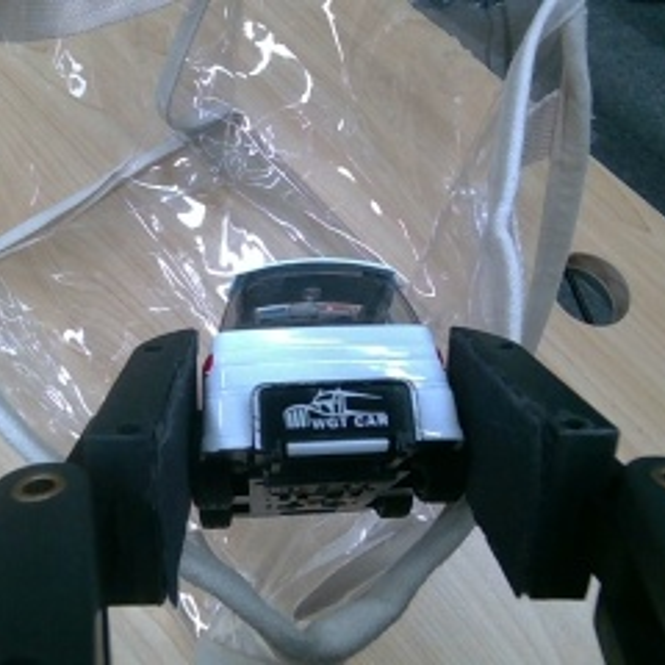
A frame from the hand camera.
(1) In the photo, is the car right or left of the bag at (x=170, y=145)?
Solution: right
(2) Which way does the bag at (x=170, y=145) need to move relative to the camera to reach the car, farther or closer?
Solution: closer
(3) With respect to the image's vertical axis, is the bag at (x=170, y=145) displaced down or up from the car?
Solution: up
